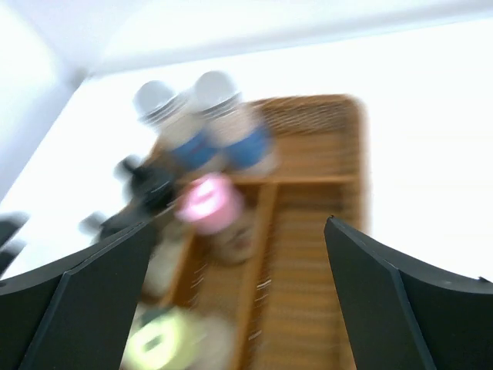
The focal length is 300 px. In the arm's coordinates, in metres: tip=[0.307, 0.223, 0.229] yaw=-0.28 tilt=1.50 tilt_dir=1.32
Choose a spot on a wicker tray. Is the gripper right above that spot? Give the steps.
Wicker tray: pixel (280, 297)
Spot straight below the gripper: (311, 316)
Error right in the picture: about -0.030 m
Error up in the picture: about 0.022 m
Picture right, in the arm's axes = (cos(yaw), sin(yaw)) = (cos(-0.28), sin(-0.28)) = (0.961, -0.276)
Picture up, in the arm's axes = (-sin(yaw), cos(yaw)) = (0.276, 0.961)
Move = error right * picture right + error up * picture up = -0.030 * (0.961, -0.276) + 0.022 * (0.276, 0.961) = (-0.023, 0.029) m
Goal = tip + move = (0.307, 0.223) + (-0.023, 0.029) = (0.284, 0.252) m
Distance to move = sqrt((-0.023)^2 + 0.029^2) = 0.037 m
Lined up (within 0.02 m)? 0.037 >= 0.02, so no
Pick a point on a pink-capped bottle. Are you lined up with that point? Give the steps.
Pink-capped bottle: pixel (211, 204)
Spot straight below the gripper: (311, 316)
Error right in the picture: about -0.063 m
Error up in the picture: about 0.081 m
Picture right, in the arm's axes = (cos(yaw), sin(yaw)) = (cos(-0.28), sin(-0.28)) = (0.961, -0.276)
Picture up, in the arm's axes = (-sin(yaw), cos(yaw)) = (0.276, 0.961)
Move = error right * picture right + error up * picture up = -0.063 * (0.961, -0.276) + 0.081 * (0.276, 0.961) = (-0.038, 0.095) m
Goal = tip + move = (0.307, 0.223) + (-0.038, 0.095) = (0.269, 0.318) m
Distance to move = sqrt((-0.038)^2 + 0.095^2) = 0.102 m
Lined up (within 0.02 m)? 0.102 >= 0.02, so no
